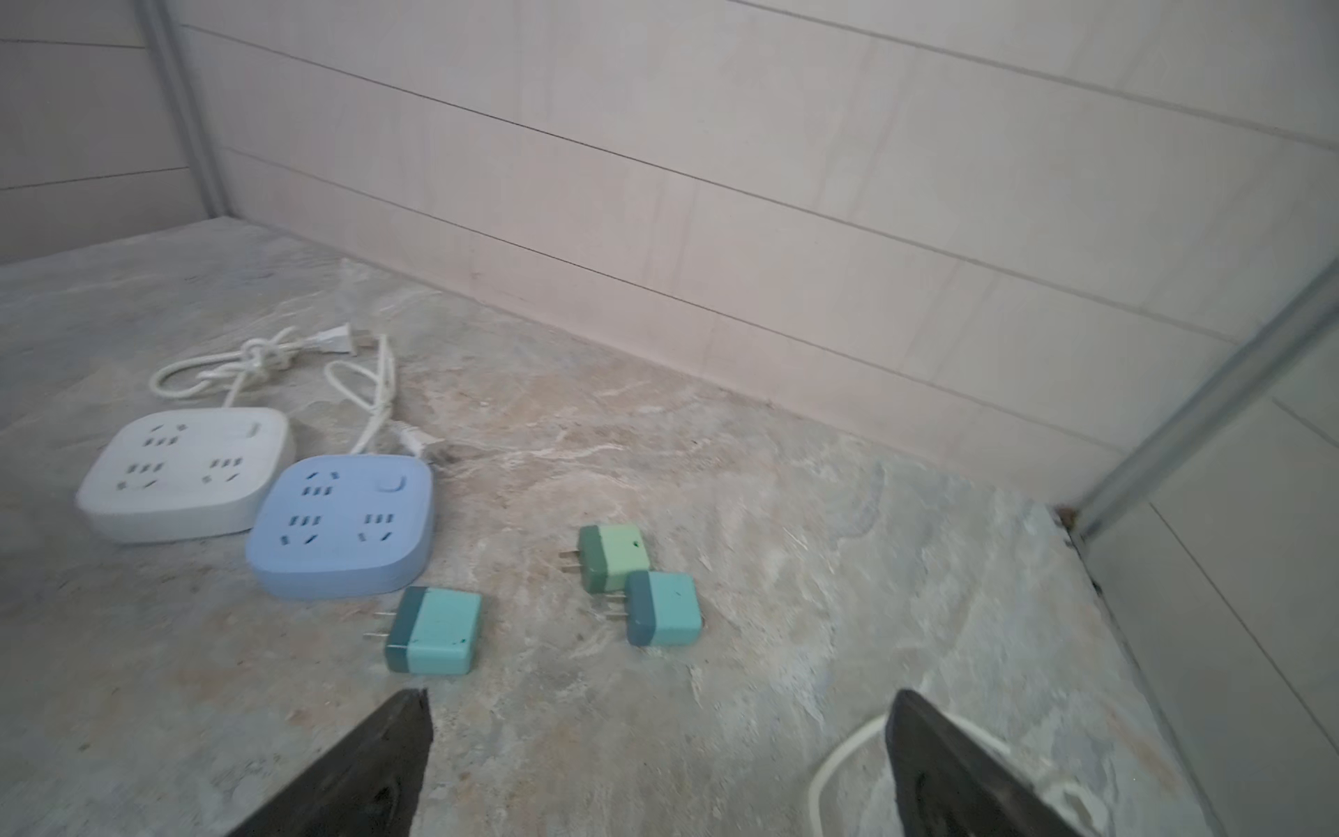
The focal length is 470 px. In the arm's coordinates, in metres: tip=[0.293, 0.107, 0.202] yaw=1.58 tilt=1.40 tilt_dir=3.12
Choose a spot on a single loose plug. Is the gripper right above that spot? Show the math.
Single loose plug: pixel (434, 630)
Going straight down, the gripper lands: below the picture
Error right in the picture ~ -0.090 m
Error up in the picture ~ 0.115 m
Picture right, in the arm's axes = (cos(yaw), sin(yaw)) = (cos(1.58), sin(1.58)) = (-0.009, 1.000)
Picture up, in the arm's axes = (-sin(yaw), cos(yaw)) = (-1.000, -0.009)
Move = error right * picture right + error up * picture up = -0.090 * (-0.009, 1.000) + 0.115 * (-1.000, -0.009) = (-0.114, -0.091) m
Target = tip + move = (0.293, 0.107) + (-0.114, -0.091) = (0.179, 0.016) m
Distance to move = sqrt((-0.114)**2 + (-0.091)**2) = 0.146 m
Lined up (within 0.02 m)? 0.146 >= 0.02, so no
